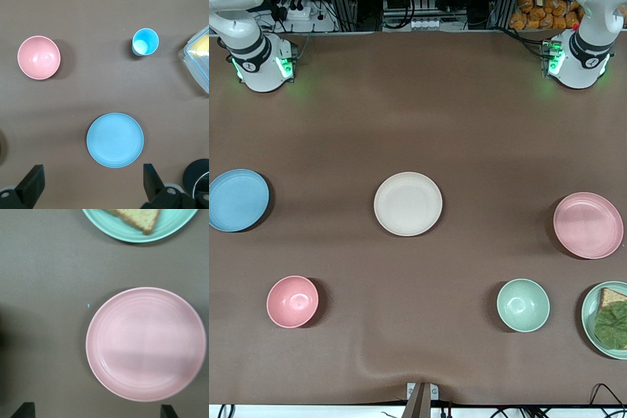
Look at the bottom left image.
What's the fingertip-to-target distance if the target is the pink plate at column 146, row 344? Close to 23.1 centimetres.
